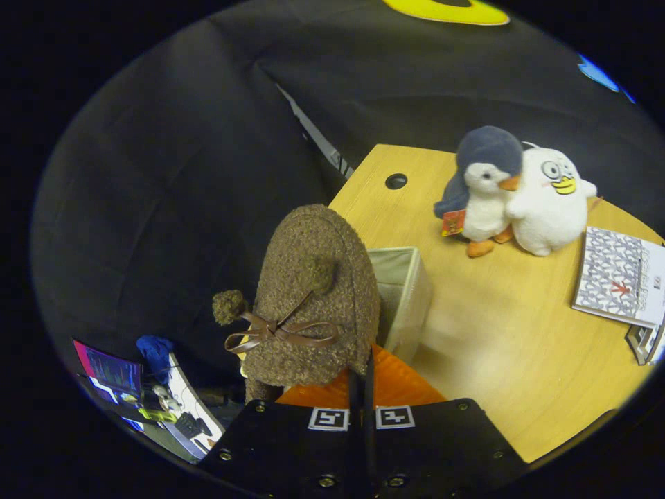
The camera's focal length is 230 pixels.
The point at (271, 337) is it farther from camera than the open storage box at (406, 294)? nope
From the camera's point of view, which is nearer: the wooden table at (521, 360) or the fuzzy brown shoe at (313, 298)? the fuzzy brown shoe
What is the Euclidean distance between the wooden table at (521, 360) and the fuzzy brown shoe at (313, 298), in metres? 0.355 m
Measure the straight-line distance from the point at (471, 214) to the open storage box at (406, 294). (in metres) 0.182 m
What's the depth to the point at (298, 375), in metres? 0.097 m
